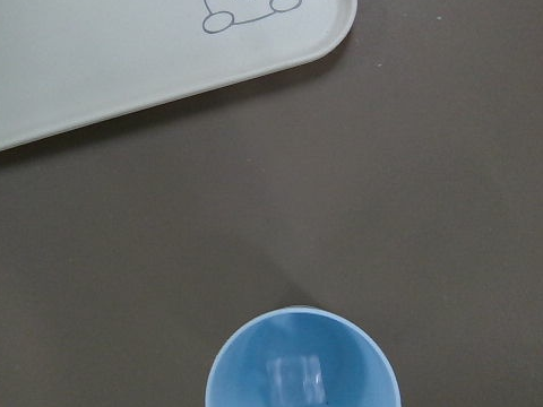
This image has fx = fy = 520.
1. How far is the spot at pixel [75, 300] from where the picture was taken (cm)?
Somewhere near 30.3 centimetres.
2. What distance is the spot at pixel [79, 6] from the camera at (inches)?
Approximately 12.3 inches.
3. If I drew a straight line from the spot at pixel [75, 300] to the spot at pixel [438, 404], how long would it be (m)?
roughly 0.210 metres
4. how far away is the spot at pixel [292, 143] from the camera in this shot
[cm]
Roughly 29.9 centimetres.
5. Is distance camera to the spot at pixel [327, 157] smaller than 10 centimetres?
no
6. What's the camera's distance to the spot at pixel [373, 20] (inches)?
Estimated at 11.8 inches.
